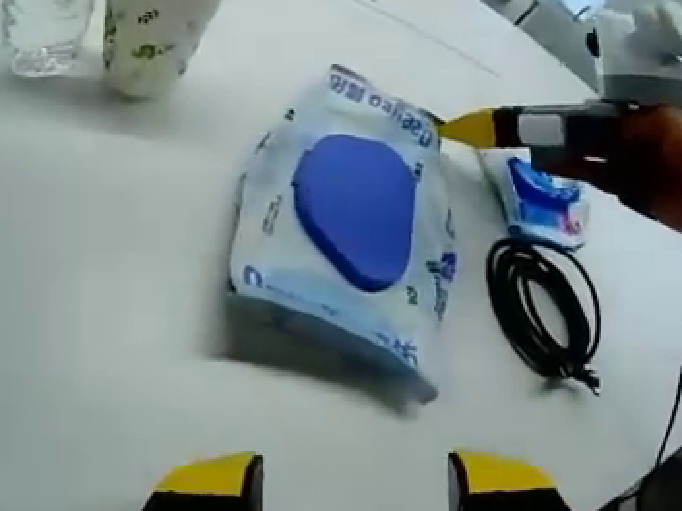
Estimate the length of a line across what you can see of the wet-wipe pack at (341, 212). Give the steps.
Real size ≈ 12.9 cm
Endpoints: (250, 164), (454, 273)
Size in pixels = sqrt((454 - 250)^2 + (273 - 164)^2) = 231 px
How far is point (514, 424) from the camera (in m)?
0.21
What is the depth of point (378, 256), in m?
0.20
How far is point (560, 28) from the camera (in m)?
1.42
